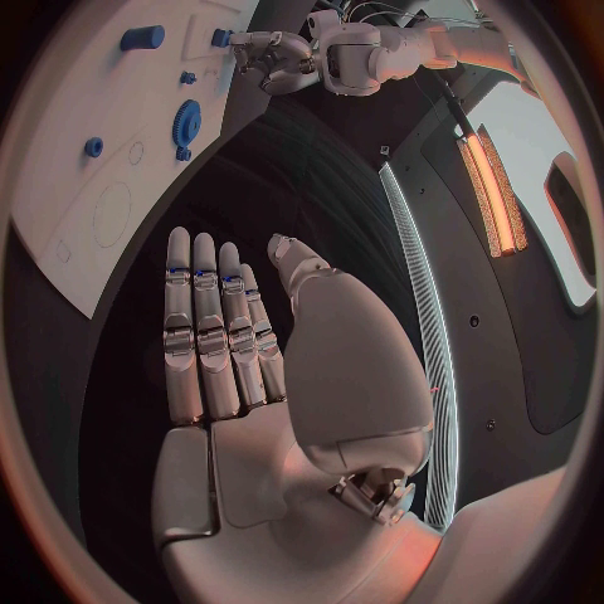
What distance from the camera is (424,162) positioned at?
1.72 metres

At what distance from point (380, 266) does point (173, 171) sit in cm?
144.7

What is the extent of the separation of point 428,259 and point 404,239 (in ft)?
1.60

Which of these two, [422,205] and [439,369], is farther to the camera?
[422,205]

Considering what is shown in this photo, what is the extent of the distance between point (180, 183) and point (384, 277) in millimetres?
1430

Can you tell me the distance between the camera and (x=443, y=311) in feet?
4.28

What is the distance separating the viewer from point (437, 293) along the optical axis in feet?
4.61

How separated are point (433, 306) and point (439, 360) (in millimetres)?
461

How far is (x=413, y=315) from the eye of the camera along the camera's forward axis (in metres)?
1.53

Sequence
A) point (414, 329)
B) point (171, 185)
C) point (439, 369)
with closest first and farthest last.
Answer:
1. point (171, 185)
2. point (439, 369)
3. point (414, 329)

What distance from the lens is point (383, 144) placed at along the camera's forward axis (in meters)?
2.24

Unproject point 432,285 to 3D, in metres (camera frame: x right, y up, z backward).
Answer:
(1.460, 0.143, -1.491)

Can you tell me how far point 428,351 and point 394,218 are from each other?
1.65 m

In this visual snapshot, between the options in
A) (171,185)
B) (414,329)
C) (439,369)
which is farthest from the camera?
(414,329)

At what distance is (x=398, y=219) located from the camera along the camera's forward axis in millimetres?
2123

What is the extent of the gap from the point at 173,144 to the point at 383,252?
1.64 m

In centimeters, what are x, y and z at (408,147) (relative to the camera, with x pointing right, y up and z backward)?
(187.3, 207.7, -204.4)

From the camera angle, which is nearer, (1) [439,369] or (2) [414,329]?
(1) [439,369]

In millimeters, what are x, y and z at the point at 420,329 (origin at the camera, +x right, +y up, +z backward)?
(1306, -233, -1504)

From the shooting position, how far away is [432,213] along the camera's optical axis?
157.6 cm

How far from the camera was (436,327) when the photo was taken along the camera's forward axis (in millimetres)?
1348

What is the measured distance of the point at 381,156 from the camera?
94.65 inches

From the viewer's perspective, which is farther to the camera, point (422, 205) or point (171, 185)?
point (422, 205)
